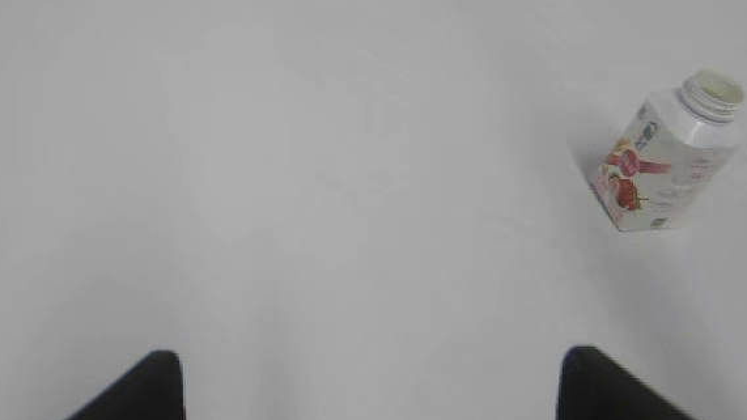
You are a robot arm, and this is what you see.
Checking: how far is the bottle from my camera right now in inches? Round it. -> ~17 inches
